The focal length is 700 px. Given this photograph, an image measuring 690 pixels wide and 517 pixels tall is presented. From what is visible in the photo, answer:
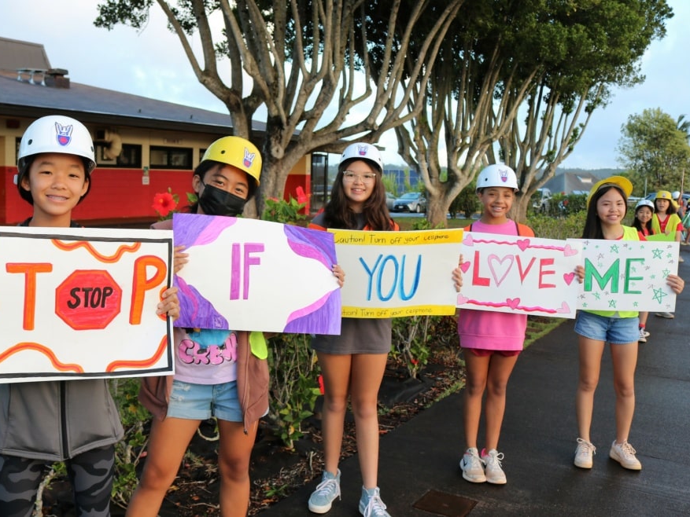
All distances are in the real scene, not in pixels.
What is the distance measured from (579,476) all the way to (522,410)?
4.55 ft

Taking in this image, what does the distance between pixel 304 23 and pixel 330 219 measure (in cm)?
1364

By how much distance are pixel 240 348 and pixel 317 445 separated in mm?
2072

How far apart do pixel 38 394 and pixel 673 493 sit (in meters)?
3.73

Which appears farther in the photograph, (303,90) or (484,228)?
(303,90)

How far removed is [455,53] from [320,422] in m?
17.0

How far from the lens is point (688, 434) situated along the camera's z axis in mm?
5452

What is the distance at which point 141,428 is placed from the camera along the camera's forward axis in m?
3.63

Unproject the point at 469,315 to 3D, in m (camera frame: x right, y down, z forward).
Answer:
(0.76, 0.35, 4.33)

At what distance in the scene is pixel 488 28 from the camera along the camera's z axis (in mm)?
16596

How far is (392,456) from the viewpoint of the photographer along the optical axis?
15.6ft

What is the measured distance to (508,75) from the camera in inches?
827

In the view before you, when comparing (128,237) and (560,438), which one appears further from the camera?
(560,438)

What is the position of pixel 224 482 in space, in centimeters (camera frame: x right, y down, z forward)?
(-53, 98, 304)

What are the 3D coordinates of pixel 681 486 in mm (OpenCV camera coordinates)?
(2086, 1418, 4458)

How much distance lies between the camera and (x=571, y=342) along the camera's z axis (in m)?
8.82

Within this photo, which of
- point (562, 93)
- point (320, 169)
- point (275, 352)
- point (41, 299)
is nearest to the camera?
point (41, 299)

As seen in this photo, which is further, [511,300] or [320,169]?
[320,169]

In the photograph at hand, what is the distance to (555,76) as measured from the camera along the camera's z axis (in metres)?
21.2

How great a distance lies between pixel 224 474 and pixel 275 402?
1.76 metres

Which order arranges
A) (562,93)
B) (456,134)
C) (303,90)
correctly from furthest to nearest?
1. (562,93)
2. (456,134)
3. (303,90)

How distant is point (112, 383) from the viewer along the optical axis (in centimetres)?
385

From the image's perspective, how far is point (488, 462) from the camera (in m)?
4.41
